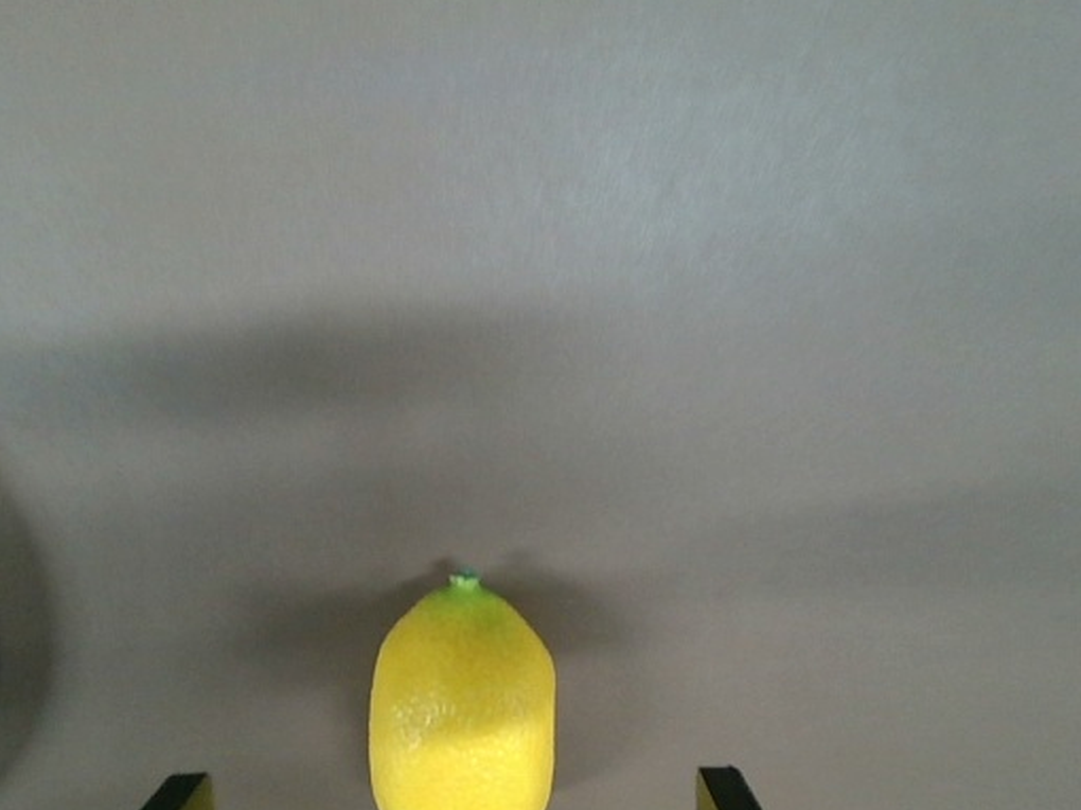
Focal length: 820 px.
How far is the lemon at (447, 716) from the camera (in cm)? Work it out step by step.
Physical size ≈ 5.6 cm
Edge pixels: (369, 716), (556, 716)
Size in the image = 556 − 369 = 187 px
Distance = focal length × physical size ÷ size in the image = 820 × 5.6 ÷ 187 = 24.6 cm
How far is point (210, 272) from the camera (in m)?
0.26
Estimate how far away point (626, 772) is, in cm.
30.3
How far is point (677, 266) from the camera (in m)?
0.25
